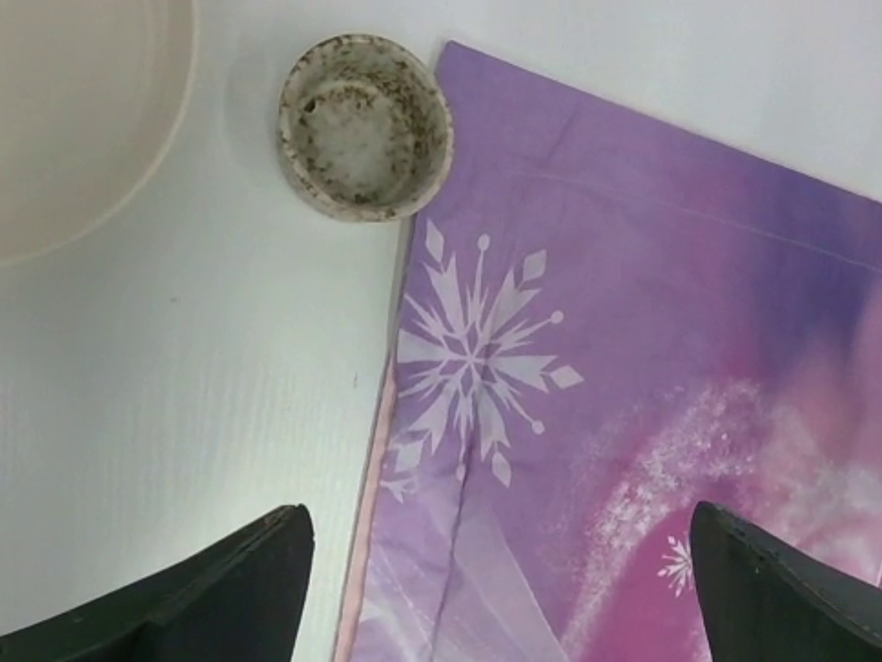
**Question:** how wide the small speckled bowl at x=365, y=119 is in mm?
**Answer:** 72 millimetres.

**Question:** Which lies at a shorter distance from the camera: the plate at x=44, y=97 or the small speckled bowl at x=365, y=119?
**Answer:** The plate.

